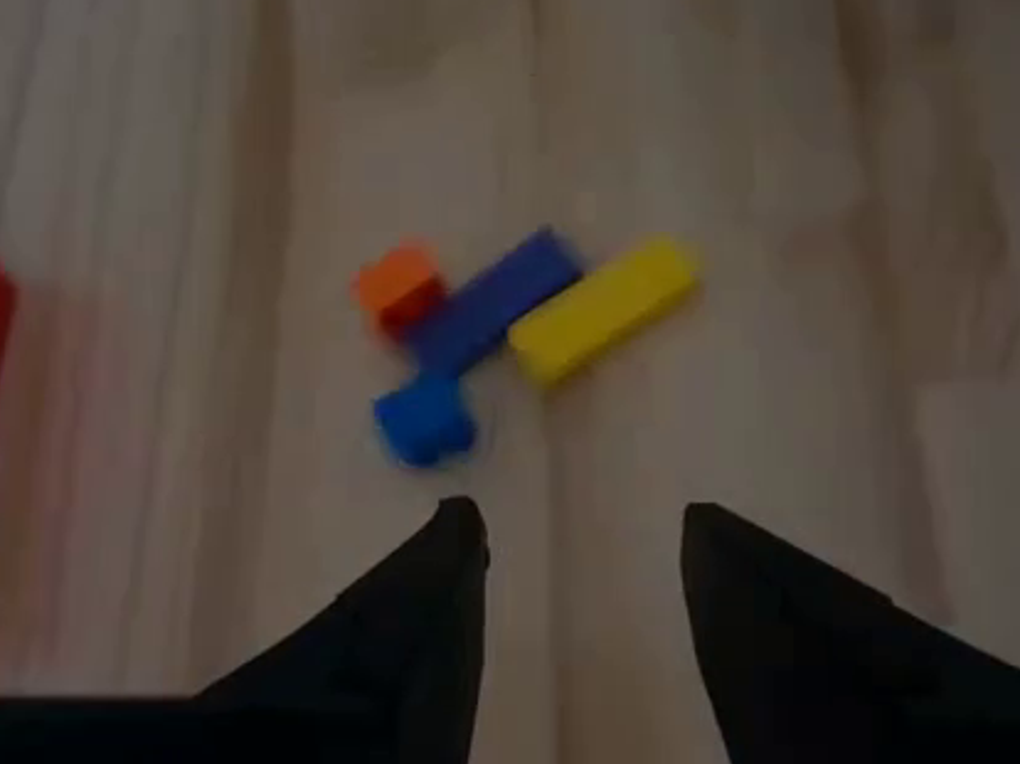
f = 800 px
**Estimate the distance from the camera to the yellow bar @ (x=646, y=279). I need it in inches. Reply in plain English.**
In this image, the depth of the yellow bar @ (x=646, y=279) is roughly 12.1 inches.

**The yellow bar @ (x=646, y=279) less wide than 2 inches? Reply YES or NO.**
YES

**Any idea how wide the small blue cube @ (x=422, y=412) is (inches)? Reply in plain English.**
The small blue cube @ (x=422, y=412) is roughly 1.2 inches across.

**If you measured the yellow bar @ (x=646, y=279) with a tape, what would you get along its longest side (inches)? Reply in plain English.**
Based on the photo, the length of the yellow bar @ (x=646, y=279) is estimated at 3.1 inches.

